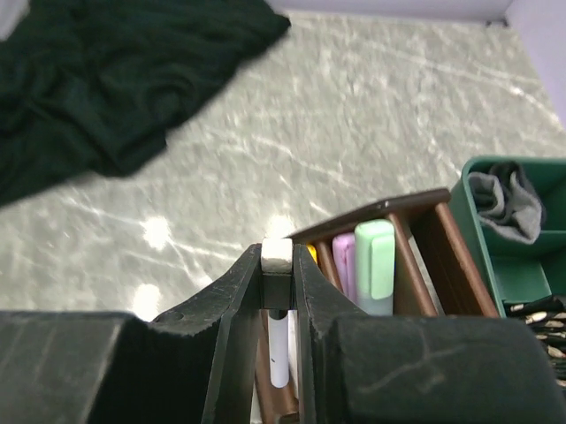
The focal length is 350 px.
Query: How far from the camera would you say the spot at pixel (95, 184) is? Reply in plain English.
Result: In this image, the depth of the spot at pixel (95, 184) is roughly 351 millimeters.
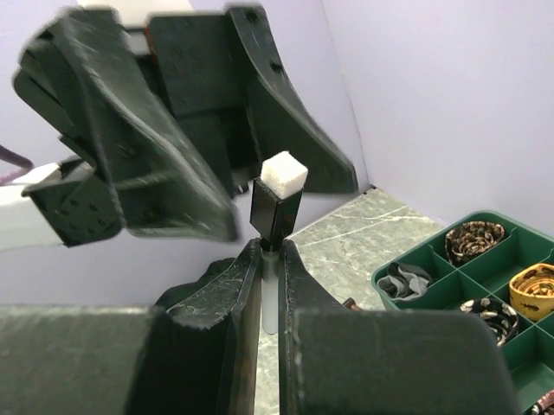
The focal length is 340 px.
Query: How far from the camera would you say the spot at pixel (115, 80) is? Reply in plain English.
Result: In this image, the depth of the spot at pixel (115, 80) is roughly 136 millimeters.
